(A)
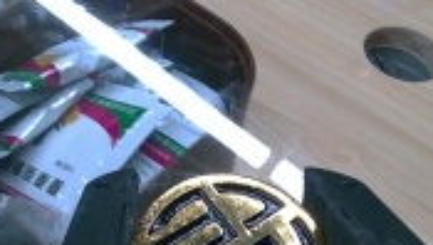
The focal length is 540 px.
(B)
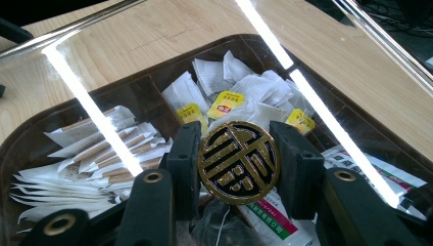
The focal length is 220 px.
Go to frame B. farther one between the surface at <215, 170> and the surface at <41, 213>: The surface at <41, 213>.
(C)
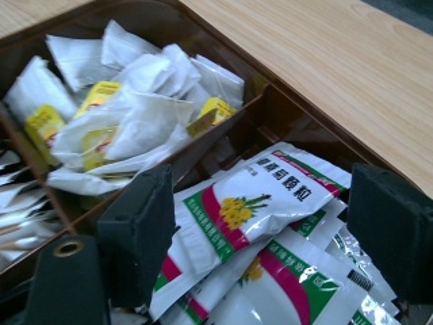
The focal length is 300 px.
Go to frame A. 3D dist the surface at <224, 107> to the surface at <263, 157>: 53 mm.
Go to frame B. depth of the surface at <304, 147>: 77 mm.
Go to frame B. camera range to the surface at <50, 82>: 284 mm.
